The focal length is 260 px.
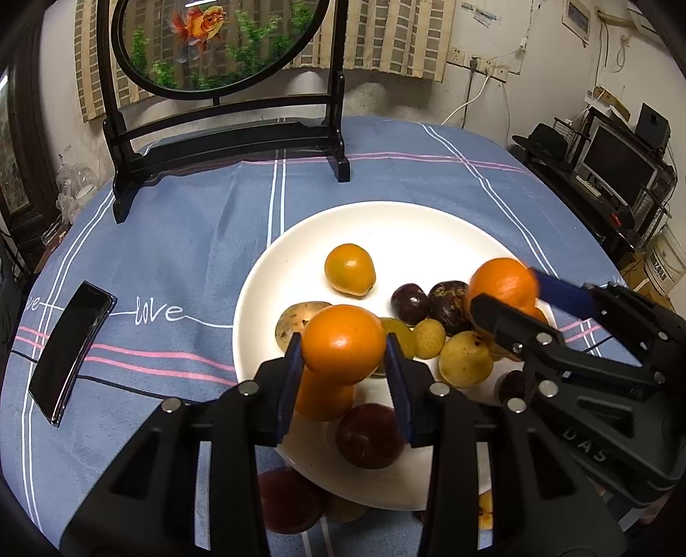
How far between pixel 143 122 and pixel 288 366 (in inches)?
46.61

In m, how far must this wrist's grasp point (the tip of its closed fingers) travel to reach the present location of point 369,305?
0.08

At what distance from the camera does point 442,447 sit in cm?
5.2

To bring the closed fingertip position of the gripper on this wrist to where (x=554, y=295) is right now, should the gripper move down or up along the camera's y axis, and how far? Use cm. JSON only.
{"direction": "up", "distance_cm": 2.1}

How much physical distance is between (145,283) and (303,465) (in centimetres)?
21.0

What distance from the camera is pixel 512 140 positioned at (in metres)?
1.01

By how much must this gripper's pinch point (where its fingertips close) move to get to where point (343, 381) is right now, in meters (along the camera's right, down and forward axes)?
(0.001, 0.010, -0.028)

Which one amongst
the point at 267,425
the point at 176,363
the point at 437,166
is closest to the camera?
the point at 267,425

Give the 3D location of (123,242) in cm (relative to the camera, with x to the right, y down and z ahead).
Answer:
(-27.0, -3.6, 24.0)

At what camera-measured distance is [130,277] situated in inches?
8.15

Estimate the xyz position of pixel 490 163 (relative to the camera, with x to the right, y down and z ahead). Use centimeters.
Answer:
(27.4, -20.0, 40.5)

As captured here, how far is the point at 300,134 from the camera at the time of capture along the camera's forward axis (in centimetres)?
34.8

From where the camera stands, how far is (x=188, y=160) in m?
0.32

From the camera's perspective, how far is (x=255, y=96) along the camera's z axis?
77.4 cm

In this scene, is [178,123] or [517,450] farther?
[178,123]

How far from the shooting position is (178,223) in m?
0.26

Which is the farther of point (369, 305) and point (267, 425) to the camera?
point (369, 305)

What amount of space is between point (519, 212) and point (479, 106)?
36.71 inches

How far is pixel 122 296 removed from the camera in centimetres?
19.3

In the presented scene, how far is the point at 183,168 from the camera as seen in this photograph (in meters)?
0.35

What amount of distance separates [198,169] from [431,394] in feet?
1.39

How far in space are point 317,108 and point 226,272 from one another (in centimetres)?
88.3

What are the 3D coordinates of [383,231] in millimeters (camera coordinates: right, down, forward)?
(38, -38, 248)

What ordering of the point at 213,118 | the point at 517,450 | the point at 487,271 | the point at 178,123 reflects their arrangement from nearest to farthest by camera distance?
1. the point at 517,450
2. the point at 487,271
3. the point at 178,123
4. the point at 213,118

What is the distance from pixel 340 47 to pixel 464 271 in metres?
0.33

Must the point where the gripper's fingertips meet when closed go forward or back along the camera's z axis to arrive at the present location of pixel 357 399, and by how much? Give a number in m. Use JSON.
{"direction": "forward", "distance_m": 0.028}

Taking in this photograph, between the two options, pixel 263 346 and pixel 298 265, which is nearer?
pixel 263 346
